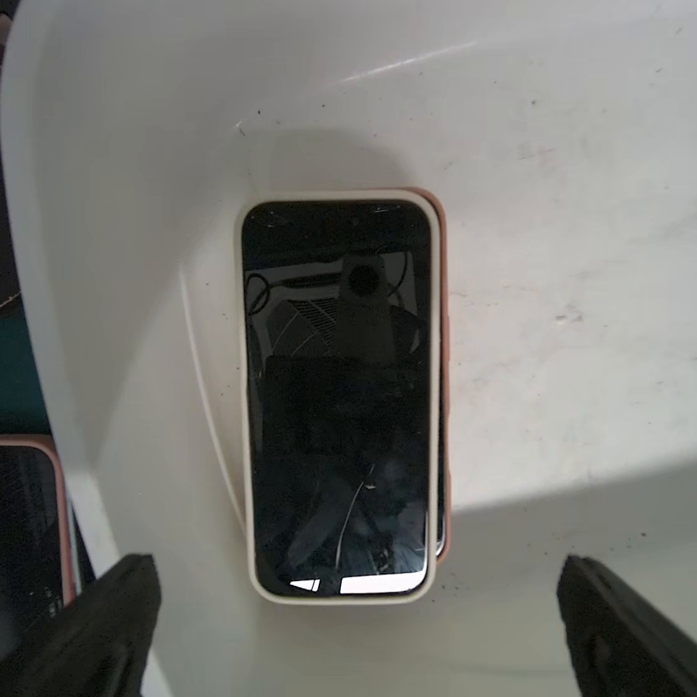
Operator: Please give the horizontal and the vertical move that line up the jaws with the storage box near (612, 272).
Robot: 11.5 cm to the right, 2.8 cm up
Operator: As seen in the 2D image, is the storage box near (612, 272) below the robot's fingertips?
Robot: no
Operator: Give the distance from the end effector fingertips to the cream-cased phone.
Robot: 7.2 cm
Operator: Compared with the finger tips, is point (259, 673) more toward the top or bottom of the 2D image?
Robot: bottom
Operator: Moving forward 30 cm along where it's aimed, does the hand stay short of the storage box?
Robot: no
